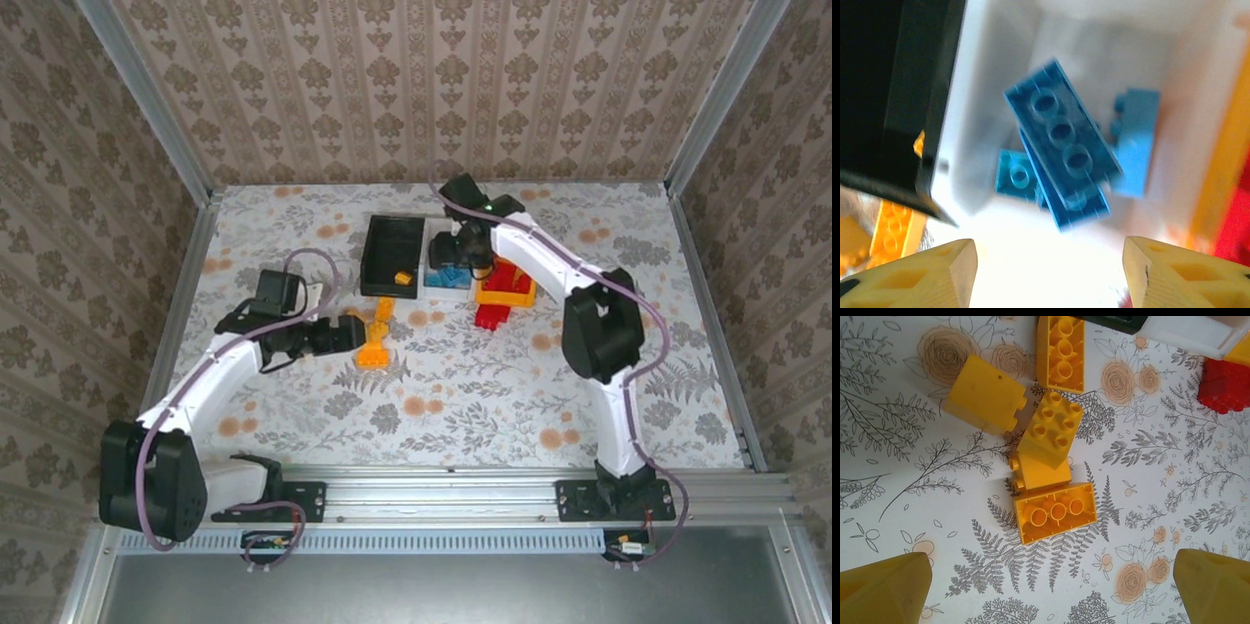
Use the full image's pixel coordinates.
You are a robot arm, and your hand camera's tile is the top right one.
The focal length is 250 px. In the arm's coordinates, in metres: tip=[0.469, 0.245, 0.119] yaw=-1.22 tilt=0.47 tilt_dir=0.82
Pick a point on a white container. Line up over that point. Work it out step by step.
White container: pixel (1000, 39)
Going straight down, the gripper lands at: (1069, 212)
Error right in the image: about -0.036 m
Error up in the image: about 0.098 m
Image right, in the arm's axes = (cos(yaw), sin(yaw)) = (cos(-1.22), sin(-1.22)) = (0.344, -0.939)
Image up, in the arm's axes = (-sin(yaw), cos(yaw)) = (0.939, 0.344)
Move = error right * image right + error up * image up = -0.036 * (0.344, -0.939) + 0.098 * (0.939, 0.344) = (0.080, 0.068) m
Goal = tip + move = (0.469, 0.245) + (0.080, 0.068) = (0.549, 0.313) m
Distance to move = sqrt(0.080^2 + 0.068^2) = 0.105 m
Lined up already (within 0.02 m)? 0.105 >= 0.02, so no
